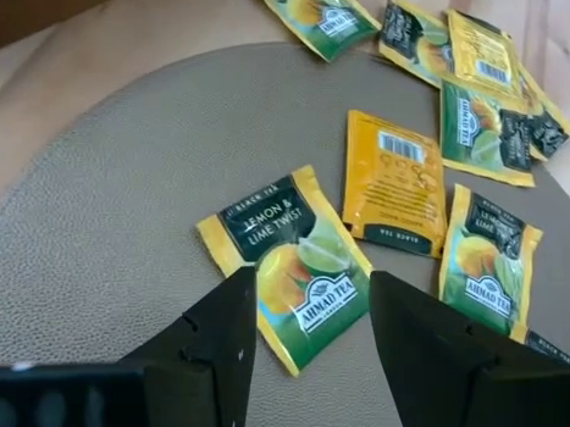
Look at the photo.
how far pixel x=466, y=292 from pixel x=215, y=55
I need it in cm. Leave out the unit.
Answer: 18.3
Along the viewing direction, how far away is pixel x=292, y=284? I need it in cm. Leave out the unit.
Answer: 17.6
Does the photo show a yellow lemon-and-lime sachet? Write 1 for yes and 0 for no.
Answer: 1
